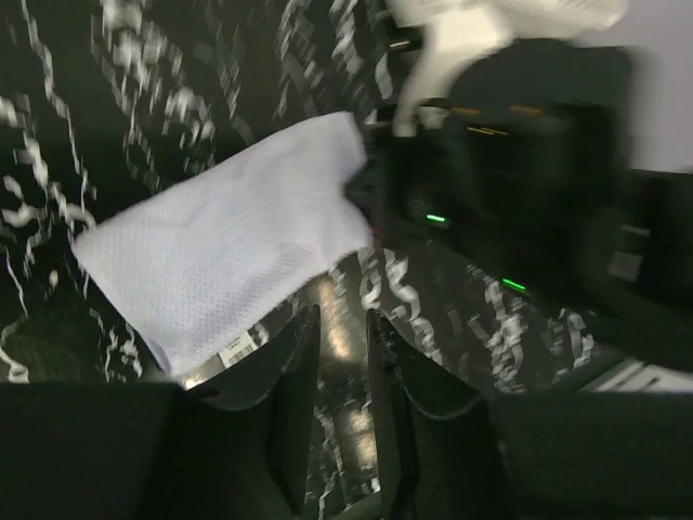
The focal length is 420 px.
[request] Where's the towel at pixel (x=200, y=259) relative to the claw, left or right?
[reply] left
[request] What is the projected distance from the fingertips to the towel along the approach direction?
[reply] 129 mm
